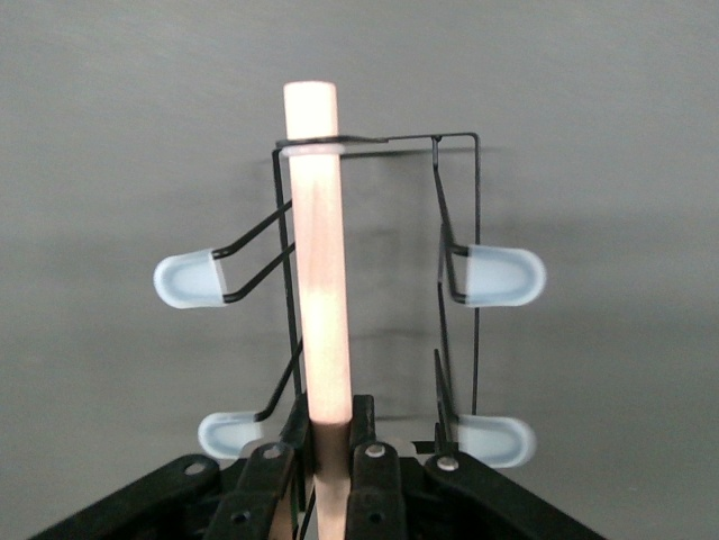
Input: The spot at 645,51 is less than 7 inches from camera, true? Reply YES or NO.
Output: NO.
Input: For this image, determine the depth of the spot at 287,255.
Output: Approximately 12.6 inches.
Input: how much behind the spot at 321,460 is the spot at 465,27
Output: Approximately 6.2 inches.
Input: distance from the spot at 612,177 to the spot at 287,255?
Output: Approximately 9.9 inches.
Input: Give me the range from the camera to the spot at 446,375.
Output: Approximately 14.9 inches.
